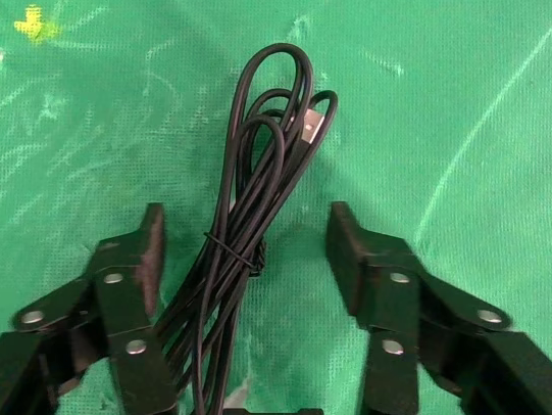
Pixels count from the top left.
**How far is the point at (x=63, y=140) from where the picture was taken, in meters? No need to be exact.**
Close to 0.15 meters.

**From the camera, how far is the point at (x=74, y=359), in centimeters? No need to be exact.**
Around 10 centimeters.

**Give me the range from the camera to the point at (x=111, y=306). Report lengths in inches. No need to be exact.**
4 inches or so.

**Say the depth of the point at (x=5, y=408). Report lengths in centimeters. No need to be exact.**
The camera is 7 centimeters from the point at (x=5, y=408).

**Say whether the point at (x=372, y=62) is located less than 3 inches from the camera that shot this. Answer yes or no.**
no

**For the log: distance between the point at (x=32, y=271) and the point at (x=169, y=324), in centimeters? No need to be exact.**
The distance is about 5 centimeters.

